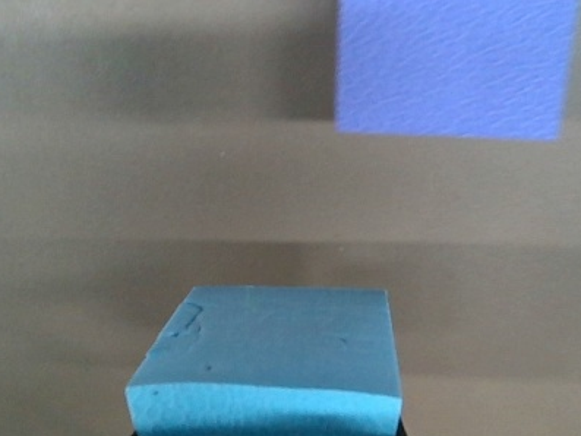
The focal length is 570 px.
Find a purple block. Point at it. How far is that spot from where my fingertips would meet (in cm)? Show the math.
Where the fingertips would meet: at (276, 417), depth: about 16.4 cm
Purple block: at (457, 12), depth: about 14.0 cm
Forward = object depth - fingertip depth = 14.0 - 16.4 = -2.4 cm
Right of the fingertips: about 4.6 cm
Down from the fingertips: about -10.9 cm
Distance = sqrt(forward^2 + right^2 + down^2) = sqrt((-2.4)^2 + 4.6^2 + (-10.9)^2) = 12.1 cm
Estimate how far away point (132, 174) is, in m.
0.226
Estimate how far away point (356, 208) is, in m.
0.222
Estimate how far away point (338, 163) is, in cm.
21.7
